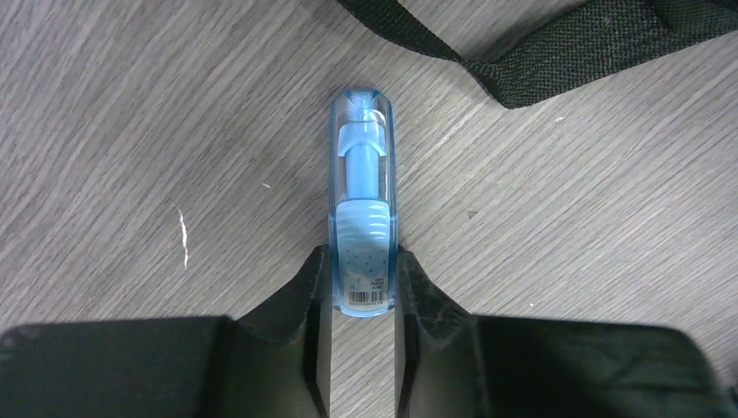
- Which is nearer in depth, the spot at pixel (199,146) or the spot at pixel (125,393)?
= spot at pixel (125,393)
- Could you check if the spot at pixel (464,77) is closer to the camera than 8.7 cm?
= No.
- Tell me the distance from the viewpoint to the spot at pixel (138,45). Give it in centimetres.
= 12.4
- What is the distance between the spot at pixel (464,77) and the spot at pixel (199,146), measured point to point? Give it in centimetres.
= 9.7
- Can you see whether the spot at pixel (570,43) or the spot at pixel (533,393) is farther from the camera?
= spot at pixel (570,43)
- I want to know how far the spot at pixel (367,220) is from the camera. Give it in centimetres.
= 13.1
